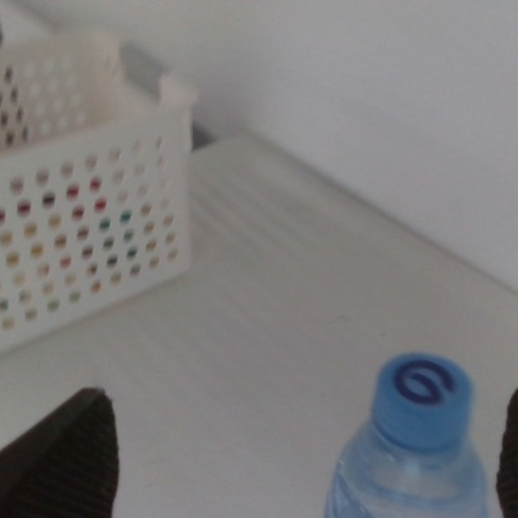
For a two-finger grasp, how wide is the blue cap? About 2.9 cm.
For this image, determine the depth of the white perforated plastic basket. About 36.4 cm.
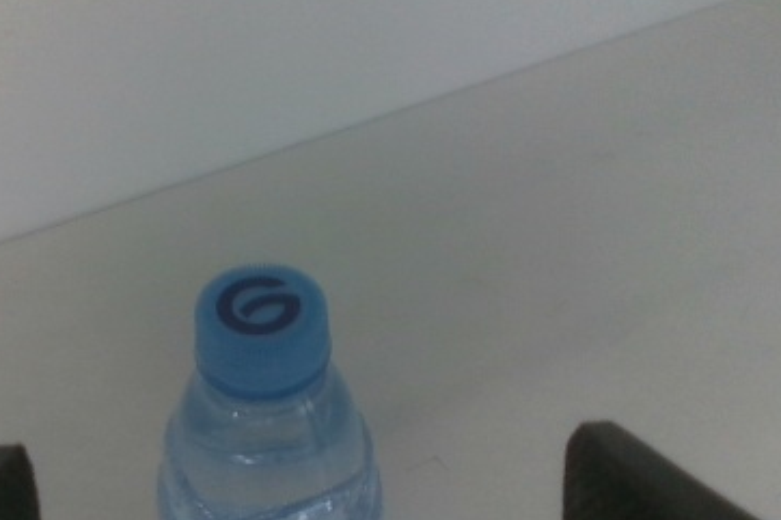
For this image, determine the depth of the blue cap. About 22.6 cm.
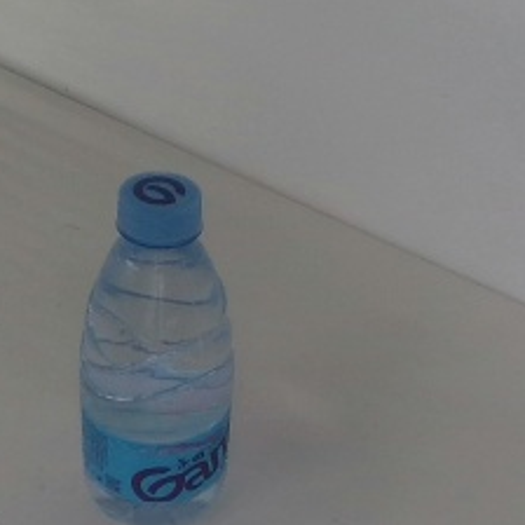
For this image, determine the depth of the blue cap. About 39.5 cm.
